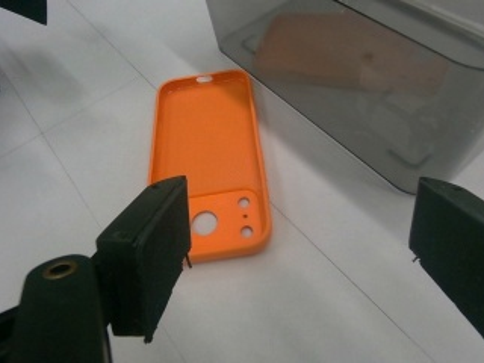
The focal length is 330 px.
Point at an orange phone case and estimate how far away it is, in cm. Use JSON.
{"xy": [207, 148], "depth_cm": 23.4}
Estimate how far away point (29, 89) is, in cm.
28.8
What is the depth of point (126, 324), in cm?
6.8
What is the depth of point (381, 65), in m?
0.15
